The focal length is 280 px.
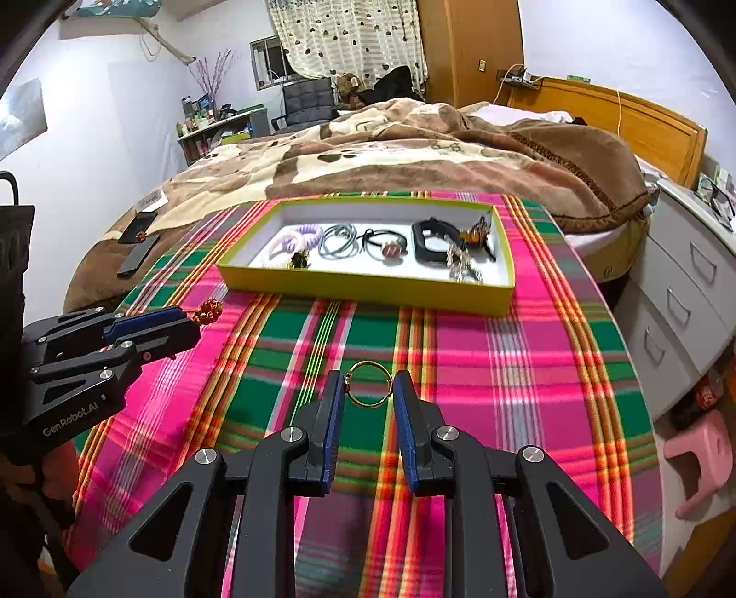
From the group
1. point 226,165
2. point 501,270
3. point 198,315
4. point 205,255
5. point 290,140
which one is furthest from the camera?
point 290,140

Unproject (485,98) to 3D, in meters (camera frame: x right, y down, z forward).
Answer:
(0.817, -1.438, 1.408)

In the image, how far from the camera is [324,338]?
22.1cm

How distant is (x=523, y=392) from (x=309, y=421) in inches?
5.90

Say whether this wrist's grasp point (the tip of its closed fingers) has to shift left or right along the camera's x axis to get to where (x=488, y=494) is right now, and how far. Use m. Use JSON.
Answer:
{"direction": "right", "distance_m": 0.029}

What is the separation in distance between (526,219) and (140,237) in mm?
895

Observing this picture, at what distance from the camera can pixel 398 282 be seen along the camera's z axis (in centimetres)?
21.7

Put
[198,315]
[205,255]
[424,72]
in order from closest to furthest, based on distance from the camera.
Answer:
[198,315] → [205,255] → [424,72]

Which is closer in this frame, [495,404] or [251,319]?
[495,404]

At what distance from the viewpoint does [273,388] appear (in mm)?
191

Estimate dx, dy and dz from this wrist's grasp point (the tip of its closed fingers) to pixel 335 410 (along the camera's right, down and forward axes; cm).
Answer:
(-1.2, -0.1, -3.6)

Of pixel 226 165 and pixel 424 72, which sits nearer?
pixel 226 165

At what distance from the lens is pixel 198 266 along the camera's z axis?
0.331m

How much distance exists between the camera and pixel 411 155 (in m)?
0.725

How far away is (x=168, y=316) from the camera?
15.0 centimetres

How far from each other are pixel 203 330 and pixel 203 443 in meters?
0.117

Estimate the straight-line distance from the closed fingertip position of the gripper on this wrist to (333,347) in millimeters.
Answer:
88

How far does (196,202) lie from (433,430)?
85.2 centimetres

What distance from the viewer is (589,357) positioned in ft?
0.564

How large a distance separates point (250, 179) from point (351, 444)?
2.686ft

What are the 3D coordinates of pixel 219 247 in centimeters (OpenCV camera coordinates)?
(-21.0, -8.8, 36.1)

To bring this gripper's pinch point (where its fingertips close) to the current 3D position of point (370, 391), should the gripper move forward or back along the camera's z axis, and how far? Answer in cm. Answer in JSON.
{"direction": "forward", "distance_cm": 5.4}

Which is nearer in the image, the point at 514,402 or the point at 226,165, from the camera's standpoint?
the point at 514,402

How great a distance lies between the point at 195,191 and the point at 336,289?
821 mm

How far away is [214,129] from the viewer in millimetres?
1868

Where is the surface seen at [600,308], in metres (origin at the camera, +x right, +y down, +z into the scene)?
(0.226, 0.000, 0.204)

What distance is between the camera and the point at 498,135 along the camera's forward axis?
0.786 m
